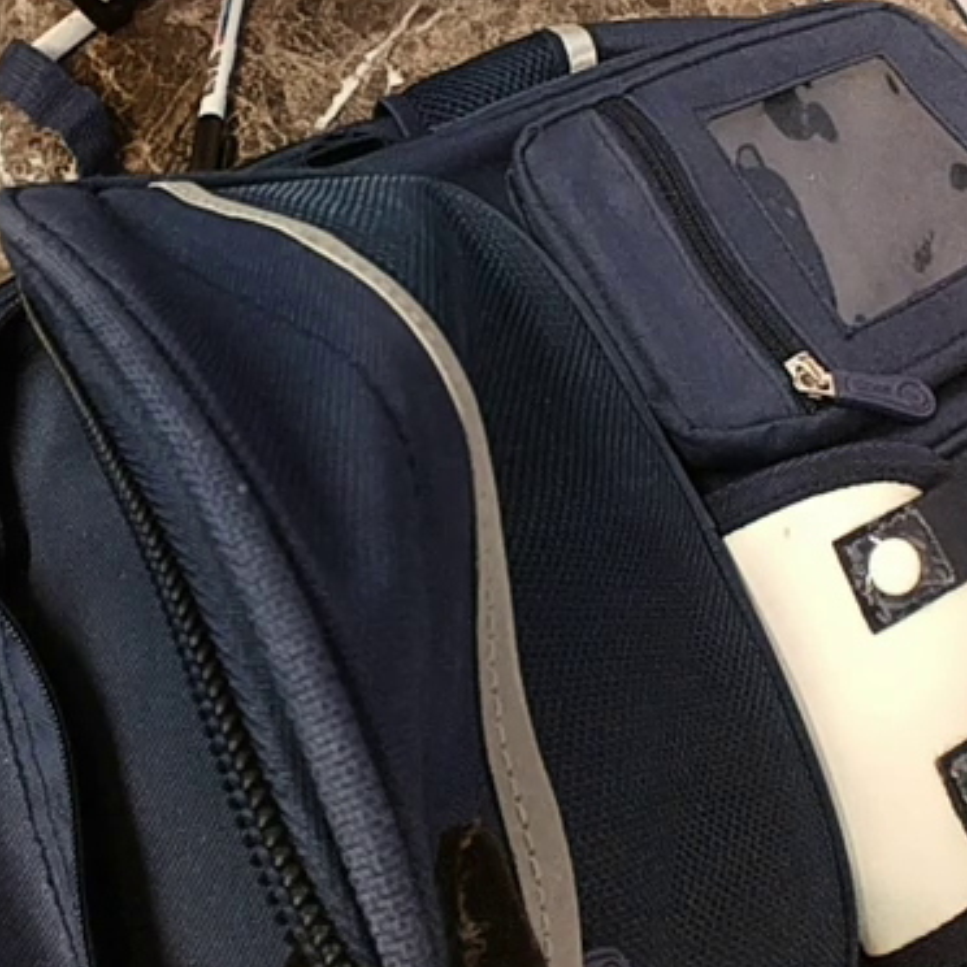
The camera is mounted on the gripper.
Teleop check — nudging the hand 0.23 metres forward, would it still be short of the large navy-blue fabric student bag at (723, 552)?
no
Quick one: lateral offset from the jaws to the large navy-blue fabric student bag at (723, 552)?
7 centimetres to the right
